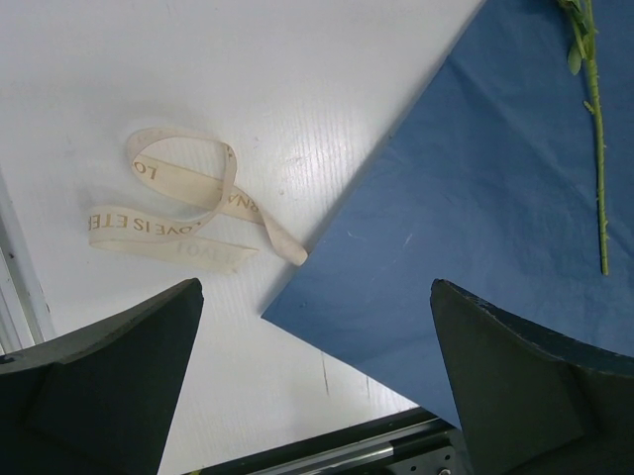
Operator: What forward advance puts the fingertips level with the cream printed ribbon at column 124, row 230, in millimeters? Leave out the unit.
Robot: 90
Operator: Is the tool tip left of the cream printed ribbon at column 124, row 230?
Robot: No
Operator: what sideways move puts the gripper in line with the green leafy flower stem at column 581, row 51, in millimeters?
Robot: right: 233
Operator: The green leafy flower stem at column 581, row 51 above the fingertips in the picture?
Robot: Yes
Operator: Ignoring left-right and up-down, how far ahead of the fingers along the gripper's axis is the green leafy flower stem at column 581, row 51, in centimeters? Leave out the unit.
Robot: 26.4
